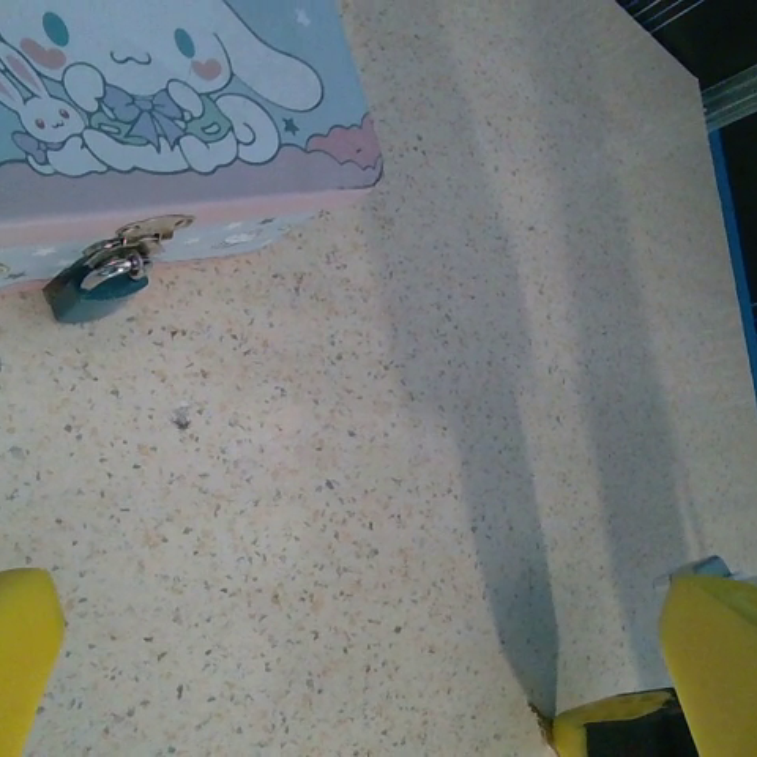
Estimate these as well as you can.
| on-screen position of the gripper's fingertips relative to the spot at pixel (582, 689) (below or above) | Above. |
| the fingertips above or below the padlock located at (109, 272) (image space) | Below. |
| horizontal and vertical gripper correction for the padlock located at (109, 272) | Left by 0.074 metres, then up by 0.018 metres. |
